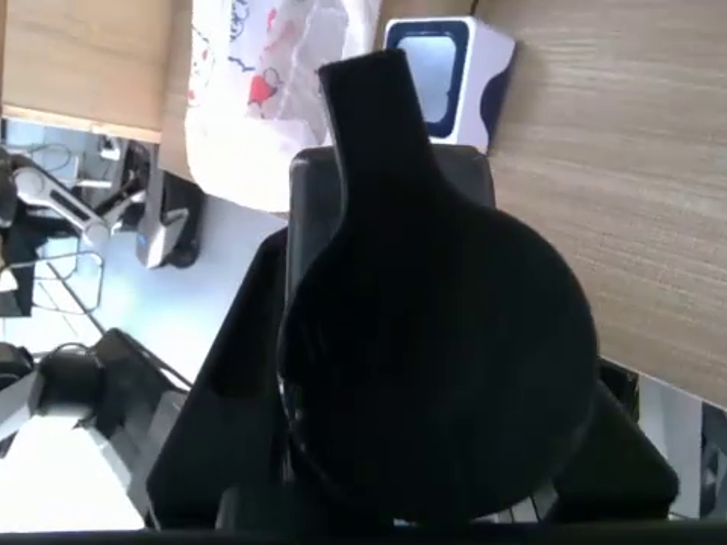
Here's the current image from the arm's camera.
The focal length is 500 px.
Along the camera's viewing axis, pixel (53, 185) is 5.9 feet out.
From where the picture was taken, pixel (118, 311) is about 9.4 feet away.
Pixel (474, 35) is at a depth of 1.2 feet.
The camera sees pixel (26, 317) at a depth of 9.5 feet.
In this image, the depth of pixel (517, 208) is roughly 1.4 feet.
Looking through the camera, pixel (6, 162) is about 5.5 feet away.
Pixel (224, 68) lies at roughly 1.8 feet from the camera.
